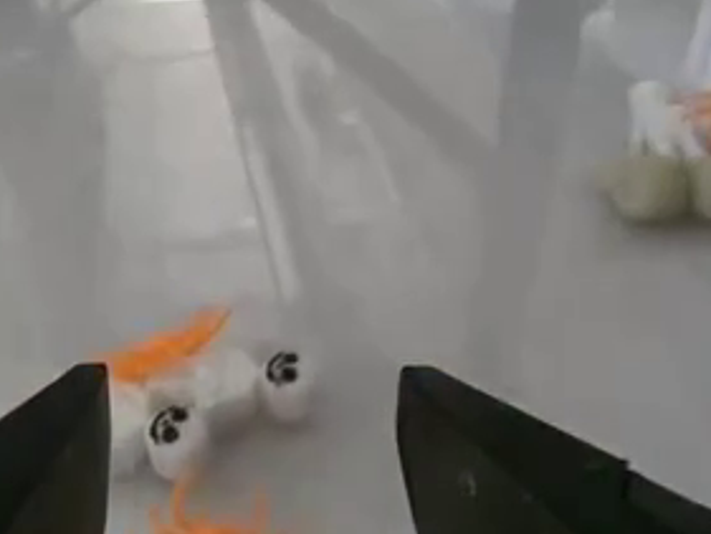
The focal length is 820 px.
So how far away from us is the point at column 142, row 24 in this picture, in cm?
About 31.6 cm
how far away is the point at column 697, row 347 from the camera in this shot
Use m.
About 0.190 m
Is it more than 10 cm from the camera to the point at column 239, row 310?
Yes
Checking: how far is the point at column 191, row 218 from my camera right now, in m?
About 0.218 m
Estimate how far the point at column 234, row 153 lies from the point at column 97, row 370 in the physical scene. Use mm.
About 153 mm
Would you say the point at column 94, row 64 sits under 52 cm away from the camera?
Yes
